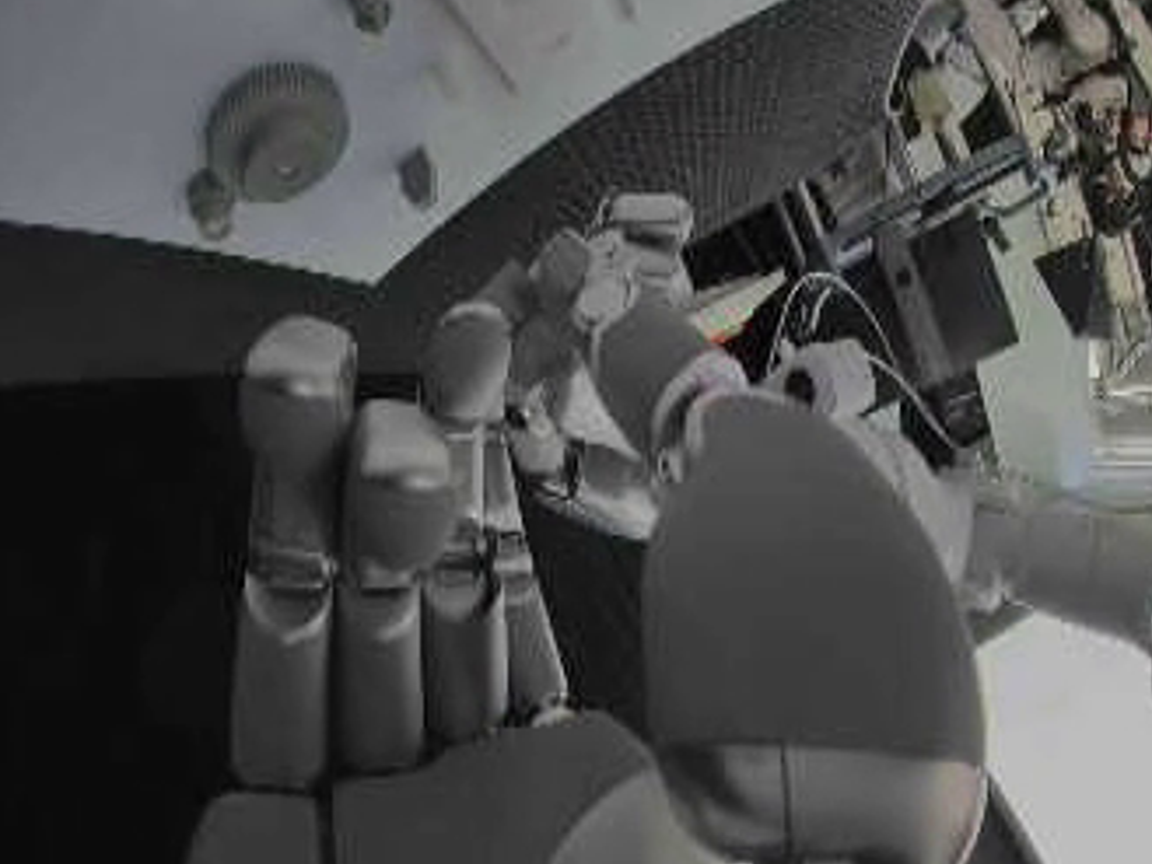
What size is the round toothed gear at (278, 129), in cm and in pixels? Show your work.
Actual size ~ 4.7 cm
Opposite edges: (278, 64), (278, 201)
Apparent size = 201 - 64 = 137 px
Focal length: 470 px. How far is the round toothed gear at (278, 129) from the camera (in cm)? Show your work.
Depth = focal length * actual size / apparent size = 470 * 4.7 / 137 = 16.1 cm
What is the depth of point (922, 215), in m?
0.963
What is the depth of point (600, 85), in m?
0.249
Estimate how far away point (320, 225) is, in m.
0.240
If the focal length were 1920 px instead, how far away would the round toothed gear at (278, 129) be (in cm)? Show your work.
Depth = focal length * actual size / apparent size = 1920 * 4.7 / 137 = 65.9 cm
